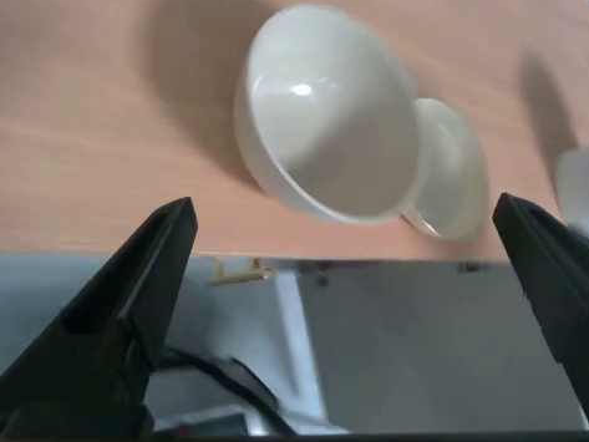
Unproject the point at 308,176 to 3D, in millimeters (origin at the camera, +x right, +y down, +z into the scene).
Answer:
(11, -33, 299)

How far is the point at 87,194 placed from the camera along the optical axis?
215 millimetres

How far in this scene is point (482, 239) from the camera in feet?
1.36

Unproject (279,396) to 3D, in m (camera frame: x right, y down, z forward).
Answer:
(-0.039, 0.487, 1.117)

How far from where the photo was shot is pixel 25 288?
819 mm

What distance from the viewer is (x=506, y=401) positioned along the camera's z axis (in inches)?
23.57

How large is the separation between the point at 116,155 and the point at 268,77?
113mm

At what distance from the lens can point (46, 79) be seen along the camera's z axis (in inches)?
8.54

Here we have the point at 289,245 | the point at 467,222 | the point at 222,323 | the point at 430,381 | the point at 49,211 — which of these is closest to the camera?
the point at 49,211

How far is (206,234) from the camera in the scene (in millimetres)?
246

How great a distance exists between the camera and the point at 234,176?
0.27 meters

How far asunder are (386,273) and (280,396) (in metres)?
0.55

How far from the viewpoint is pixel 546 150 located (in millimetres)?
561

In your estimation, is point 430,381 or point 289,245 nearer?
point 289,245

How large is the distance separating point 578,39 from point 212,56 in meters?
0.83

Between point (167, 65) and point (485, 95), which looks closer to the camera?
point (167, 65)

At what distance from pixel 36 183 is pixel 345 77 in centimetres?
20.4
